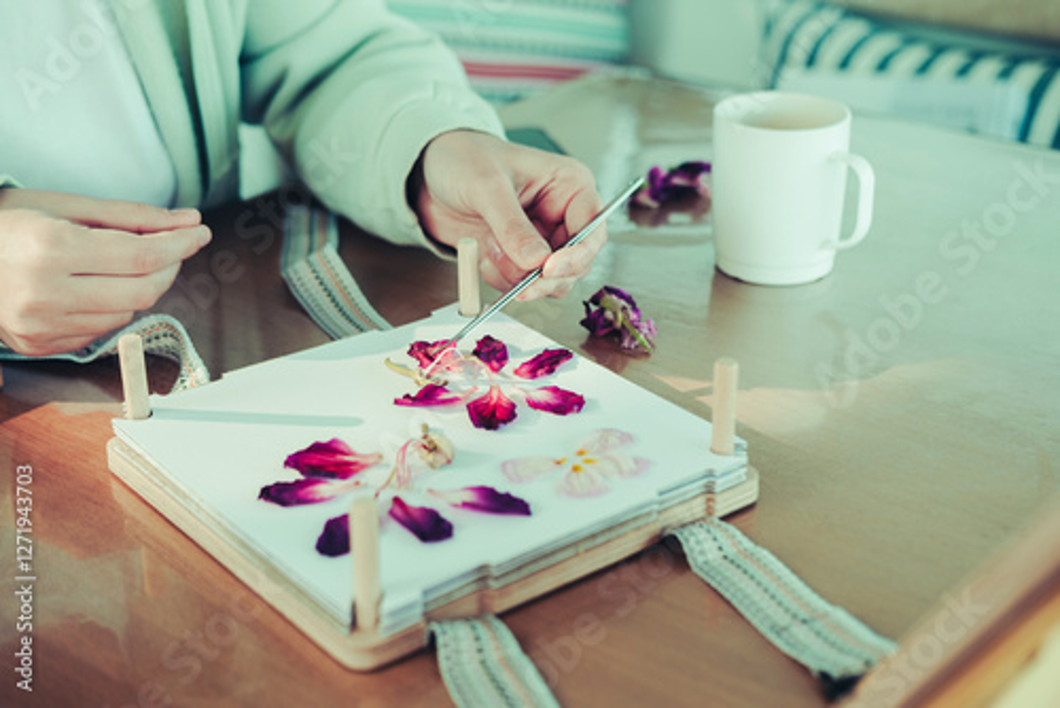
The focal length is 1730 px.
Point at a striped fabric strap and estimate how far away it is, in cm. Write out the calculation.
Position in the image: (781, 603)
Opposite edges: (681, 526), (868, 668)
Size in the image = √((868 − 681)² + (668 − 526)²) = 235 px
Real size ≈ 9.5 cm
Distance = focal length × real size / size in the image = 1730 × 9.5 / 235 = 69.9 cm
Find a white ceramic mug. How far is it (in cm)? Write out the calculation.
Position in the image: (783, 187)
Opposite edges: (783, 285), (785, 94)
Size in the image = √((785 − 783)² + (285 − 94)²) = 191 px
Real size ≈ 10.6 cm
Distance = focal length × real size / size in the image = 1730 × 10.6 / 191 = 96.0 cm
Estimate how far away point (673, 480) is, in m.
0.741
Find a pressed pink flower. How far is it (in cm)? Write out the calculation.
Position in the image: (484, 376)
Opposite edges: (386, 363), (584, 399)
Size in the image = √((584 − 386)² + (399 − 363)²) = 201 px
Real size ≈ 9.6 cm
Distance = focal length × real size / size in the image = 1730 × 9.6 / 201 = 82.6 cm
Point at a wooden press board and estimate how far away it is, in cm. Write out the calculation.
Position in the image: (357, 410)
Opposite edges: (115, 473), (751, 486)
Size in the image = √((751 − 115)² + (486 − 473)²) = 636 px
Real size ≈ 27.5 cm
Distance = focal length × real size / size in the image = 1730 × 27.5 / 636 = 74.8 cm
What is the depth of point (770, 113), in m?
1.007
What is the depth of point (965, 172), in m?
1.122
